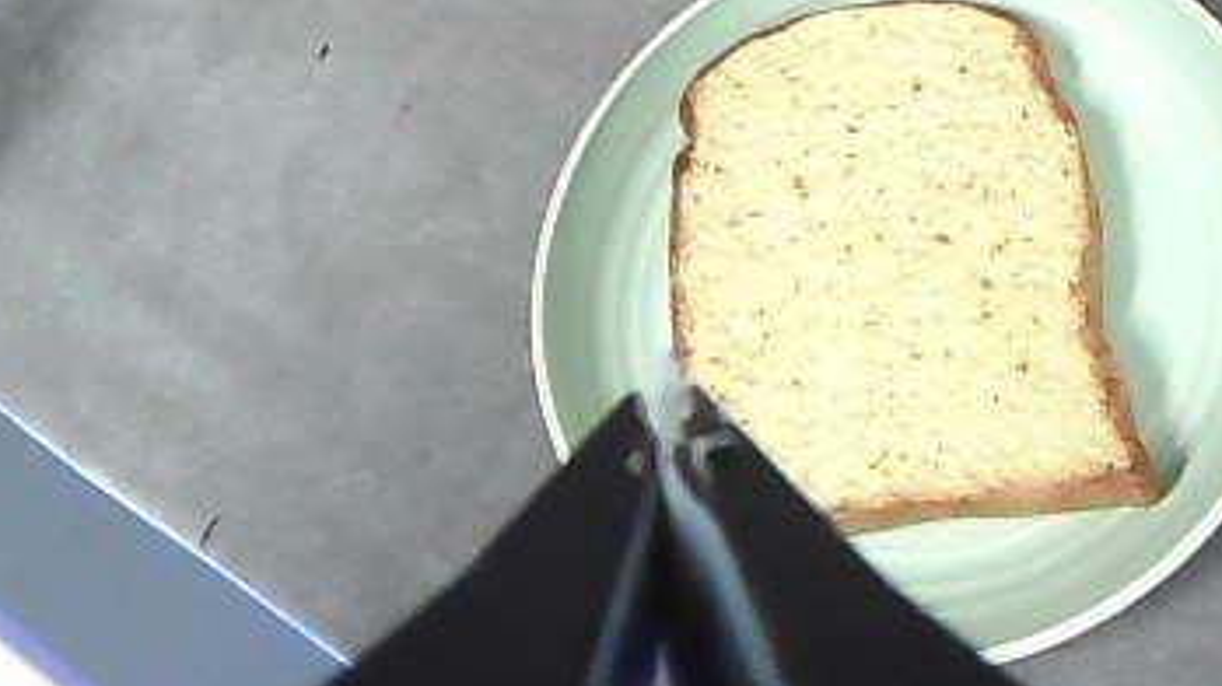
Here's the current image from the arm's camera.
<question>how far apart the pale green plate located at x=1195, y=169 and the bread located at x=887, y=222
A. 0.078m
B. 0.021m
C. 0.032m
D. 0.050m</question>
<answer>A</answer>
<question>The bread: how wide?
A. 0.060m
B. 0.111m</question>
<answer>B</answer>
